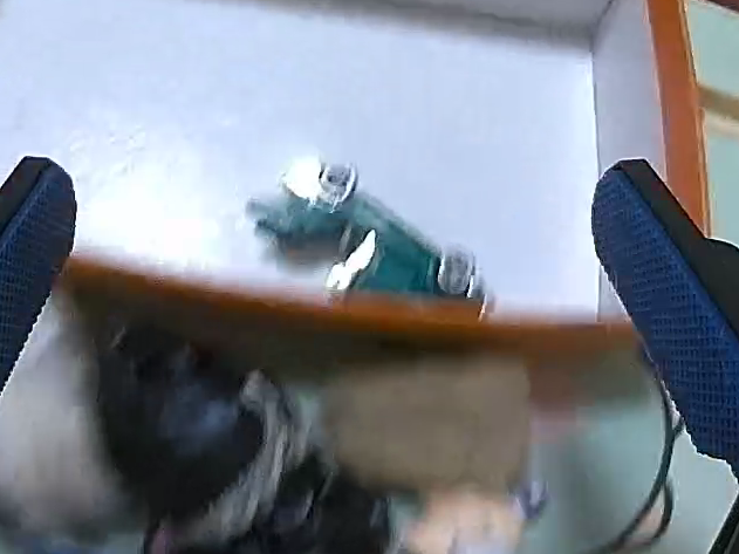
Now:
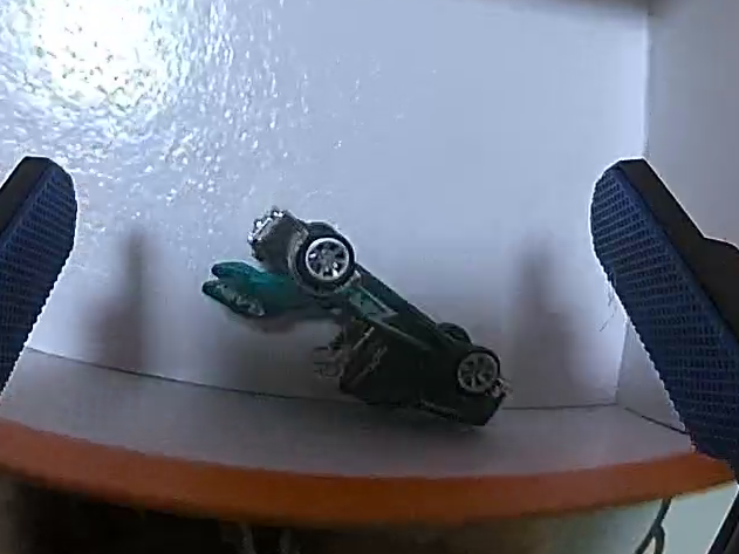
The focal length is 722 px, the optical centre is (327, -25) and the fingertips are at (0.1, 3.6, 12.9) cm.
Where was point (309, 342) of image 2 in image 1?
[328, 254]
